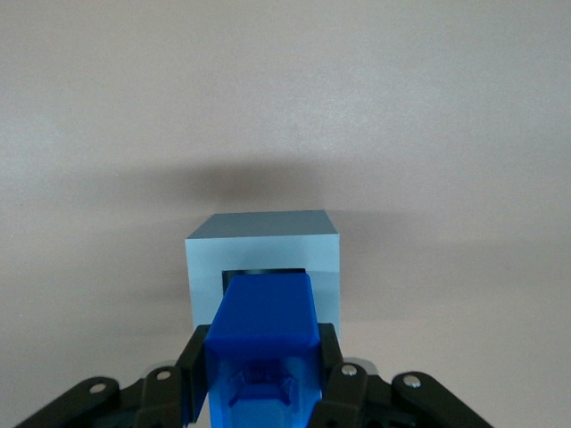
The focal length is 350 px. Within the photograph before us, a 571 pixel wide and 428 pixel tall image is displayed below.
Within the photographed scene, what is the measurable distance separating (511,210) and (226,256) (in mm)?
232

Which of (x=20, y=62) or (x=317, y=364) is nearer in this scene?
(x=317, y=364)

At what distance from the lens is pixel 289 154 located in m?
0.268

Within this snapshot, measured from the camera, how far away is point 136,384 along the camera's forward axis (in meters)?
0.106

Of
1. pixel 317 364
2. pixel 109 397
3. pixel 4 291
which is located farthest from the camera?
pixel 4 291

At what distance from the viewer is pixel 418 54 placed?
253 mm

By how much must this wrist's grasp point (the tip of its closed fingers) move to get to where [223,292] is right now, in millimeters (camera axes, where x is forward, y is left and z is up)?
(52, 30, 6)

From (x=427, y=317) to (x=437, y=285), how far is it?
0.030 metres

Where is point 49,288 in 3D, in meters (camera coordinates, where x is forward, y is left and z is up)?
(0.289, 0.204, -0.063)

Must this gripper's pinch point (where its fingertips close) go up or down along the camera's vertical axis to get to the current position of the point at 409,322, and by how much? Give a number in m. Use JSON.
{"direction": "down", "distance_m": 0.040}

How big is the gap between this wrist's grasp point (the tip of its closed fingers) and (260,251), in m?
0.057

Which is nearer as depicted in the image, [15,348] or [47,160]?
[47,160]

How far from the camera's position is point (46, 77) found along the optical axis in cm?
25.6

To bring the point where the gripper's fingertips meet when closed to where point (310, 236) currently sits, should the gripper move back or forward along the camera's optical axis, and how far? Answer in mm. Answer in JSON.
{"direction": "forward", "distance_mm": 45}

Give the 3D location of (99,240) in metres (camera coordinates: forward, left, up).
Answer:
(0.281, 0.156, -0.021)

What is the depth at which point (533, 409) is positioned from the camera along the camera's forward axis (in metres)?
0.314

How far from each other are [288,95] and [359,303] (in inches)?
7.05

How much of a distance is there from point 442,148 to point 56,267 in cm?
33.0

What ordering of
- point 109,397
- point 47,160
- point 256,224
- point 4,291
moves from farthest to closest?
1. point 4,291
2. point 47,160
3. point 256,224
4. point 109,397

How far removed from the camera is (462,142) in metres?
0.266

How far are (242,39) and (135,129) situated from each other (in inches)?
4.17

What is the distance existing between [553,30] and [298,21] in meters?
0.187

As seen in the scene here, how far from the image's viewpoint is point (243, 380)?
12.8cm

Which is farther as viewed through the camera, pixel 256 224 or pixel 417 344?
pixel 417 344

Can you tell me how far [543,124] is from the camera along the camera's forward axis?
0.264m

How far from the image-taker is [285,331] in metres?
0.137

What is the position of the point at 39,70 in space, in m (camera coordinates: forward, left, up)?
(0.255, 0.187, 0.108)
